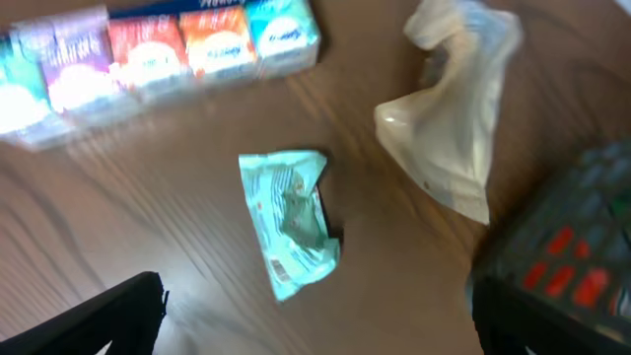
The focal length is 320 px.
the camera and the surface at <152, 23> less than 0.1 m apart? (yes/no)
no
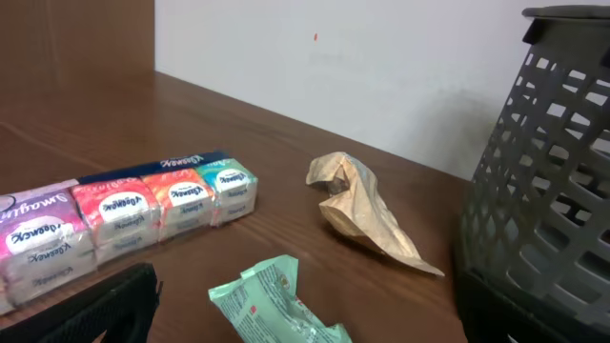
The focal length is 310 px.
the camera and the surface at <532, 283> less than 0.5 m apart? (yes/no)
yes
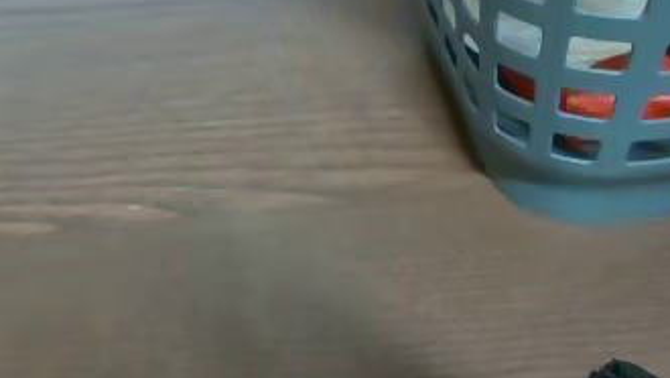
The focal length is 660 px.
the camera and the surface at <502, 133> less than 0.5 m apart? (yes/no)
yes
